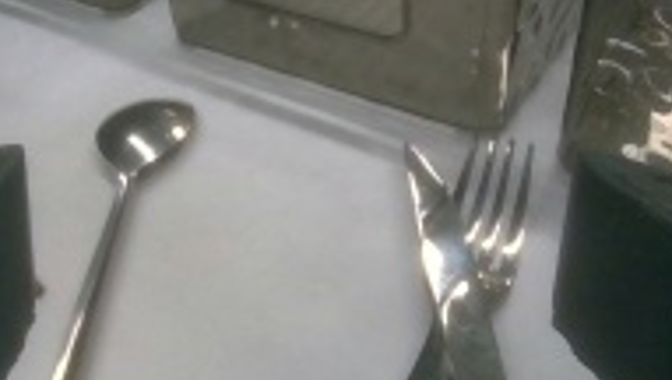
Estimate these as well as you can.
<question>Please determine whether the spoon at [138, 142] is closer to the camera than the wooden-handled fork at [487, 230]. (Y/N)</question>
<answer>N</answer>
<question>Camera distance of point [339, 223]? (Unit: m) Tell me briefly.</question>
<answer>The range from the camera to point [339, 223] is 0.250 m.</answer>
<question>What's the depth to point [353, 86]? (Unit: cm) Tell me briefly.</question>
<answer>The estimated depth of point [353, 86] from the camera is 29.0 cm.</answer>
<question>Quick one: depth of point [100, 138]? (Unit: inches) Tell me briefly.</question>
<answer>The depth of point [100, 138] is 11.2 in.</answer>
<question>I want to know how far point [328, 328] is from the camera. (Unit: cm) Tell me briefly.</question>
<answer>Point [328, 328] sits 22.1 cm from the camera.</answer>
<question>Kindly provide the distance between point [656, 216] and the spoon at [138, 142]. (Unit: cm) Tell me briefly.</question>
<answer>The spoon at [138, 142] lies at a distance from point [656, 216] of about 22.5 cm.</answer>
